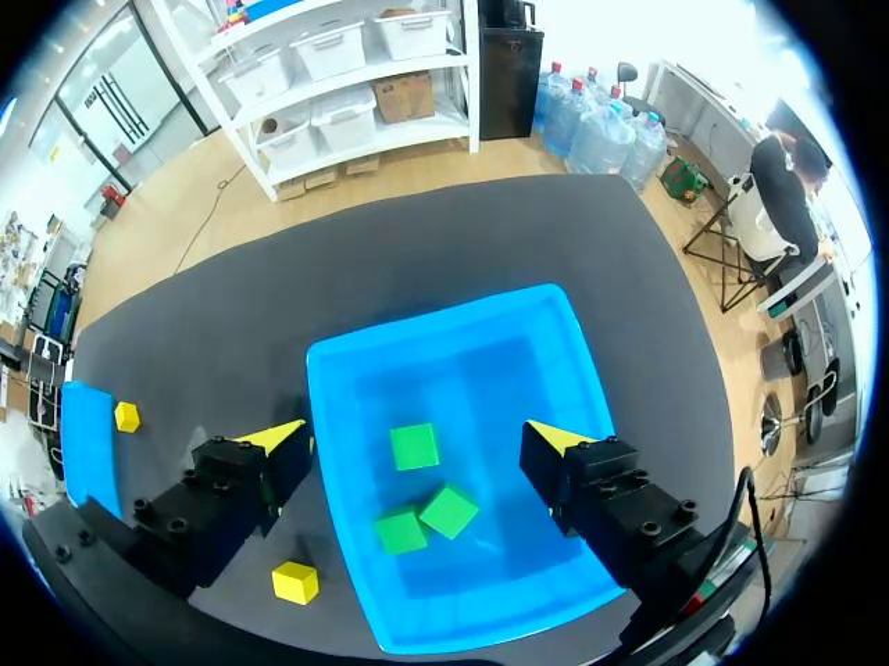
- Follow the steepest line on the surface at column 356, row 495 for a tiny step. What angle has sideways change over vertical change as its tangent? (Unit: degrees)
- 0°
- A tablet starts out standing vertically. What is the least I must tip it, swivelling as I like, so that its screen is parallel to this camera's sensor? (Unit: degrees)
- 71°
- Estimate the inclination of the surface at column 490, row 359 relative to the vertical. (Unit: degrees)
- 81°
